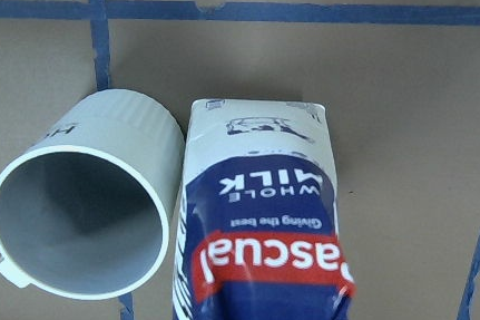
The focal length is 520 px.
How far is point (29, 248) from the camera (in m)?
0.261
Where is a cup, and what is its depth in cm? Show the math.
Pixel: (80, 209)
Edges: (64, 295), (103, 91)
Size in the image = √((103 − 64)² + (295 − 91)²) = 208 px
True size ≈ 11.5 cm
Depth = focal length × true size / size in the image = 520 × 11.5 / 208 = 28.8 cm
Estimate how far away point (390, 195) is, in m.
0.330
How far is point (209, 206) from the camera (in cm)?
18.8
